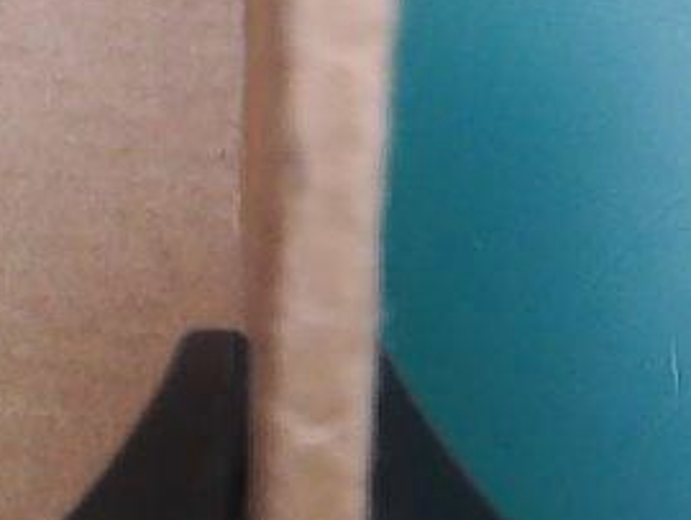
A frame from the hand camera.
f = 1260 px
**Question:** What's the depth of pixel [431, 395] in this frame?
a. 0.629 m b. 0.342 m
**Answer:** b.

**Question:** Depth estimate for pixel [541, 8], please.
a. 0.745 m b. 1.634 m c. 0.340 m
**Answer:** c.

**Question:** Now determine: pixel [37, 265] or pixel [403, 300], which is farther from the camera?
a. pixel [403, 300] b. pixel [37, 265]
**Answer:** a.

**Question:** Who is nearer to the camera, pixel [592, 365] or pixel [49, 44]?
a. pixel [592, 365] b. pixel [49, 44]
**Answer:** b.

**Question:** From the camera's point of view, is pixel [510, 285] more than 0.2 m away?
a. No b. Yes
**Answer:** b.

